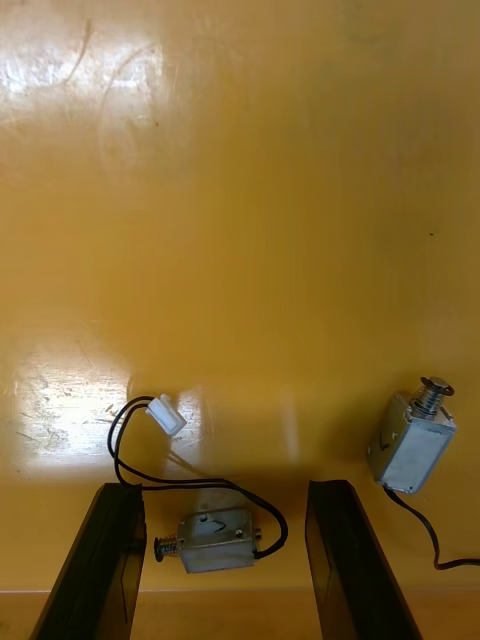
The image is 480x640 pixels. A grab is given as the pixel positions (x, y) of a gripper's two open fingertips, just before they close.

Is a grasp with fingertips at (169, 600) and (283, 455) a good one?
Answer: No

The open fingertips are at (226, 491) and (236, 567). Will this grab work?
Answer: Yes

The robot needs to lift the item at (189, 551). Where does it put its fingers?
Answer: [[215, 586], [222, 467]]

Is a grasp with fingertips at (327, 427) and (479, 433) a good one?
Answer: Yes

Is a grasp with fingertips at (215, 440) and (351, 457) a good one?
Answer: No

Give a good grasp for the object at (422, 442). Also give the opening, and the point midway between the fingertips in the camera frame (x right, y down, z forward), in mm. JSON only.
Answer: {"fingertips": [[338, 416], [475, 434]], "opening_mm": 34, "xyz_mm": [42, 27, 92]}

